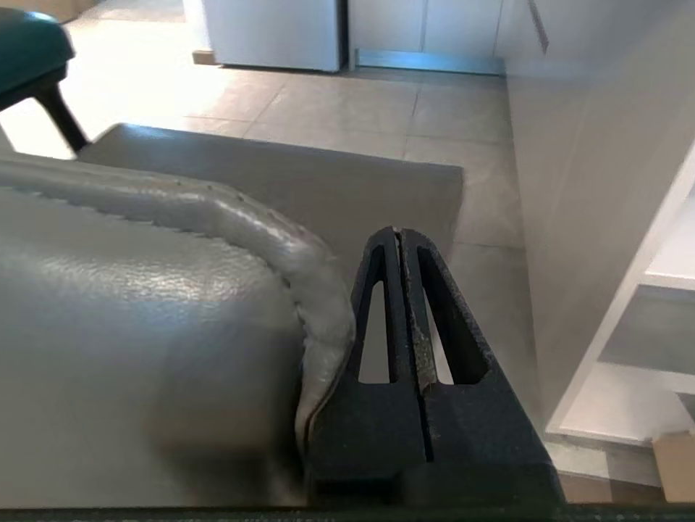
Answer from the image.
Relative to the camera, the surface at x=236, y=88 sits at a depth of 2.17 m.
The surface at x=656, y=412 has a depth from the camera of 0.80 m.
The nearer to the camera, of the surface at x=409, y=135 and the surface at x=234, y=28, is the surface at x=409, y=135.
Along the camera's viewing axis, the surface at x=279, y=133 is 1.91 m out.
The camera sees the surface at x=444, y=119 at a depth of 1.88 m.
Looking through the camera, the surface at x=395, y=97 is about 2.03 m away.
